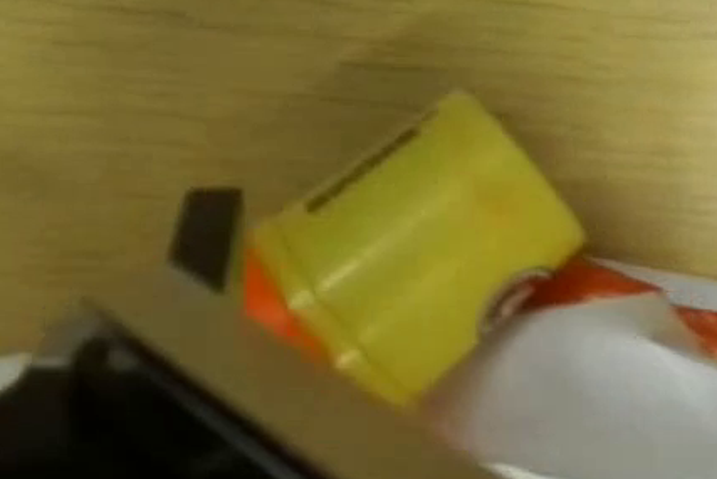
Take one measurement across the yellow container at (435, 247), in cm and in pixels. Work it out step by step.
Actual span ≈ 3.8 cm
Edges: (343, 177), (480, 342)
Apparent span = √((480 − 343)² + (342 − 177)²) = 214 px
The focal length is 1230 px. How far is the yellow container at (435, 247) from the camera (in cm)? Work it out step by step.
Distance = focal length × actual span ÷ apparent span = 1230 × 3.8 ÷ 214 = 21.8 cm
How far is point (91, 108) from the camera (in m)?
0.257
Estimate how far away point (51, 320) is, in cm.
26.1
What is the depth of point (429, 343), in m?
0.210
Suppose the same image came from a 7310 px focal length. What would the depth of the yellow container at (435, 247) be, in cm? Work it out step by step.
Distance = focal length × actual span ÷ apparent span = 7310 × 3.8 ÷ 214 = 129.8 cm
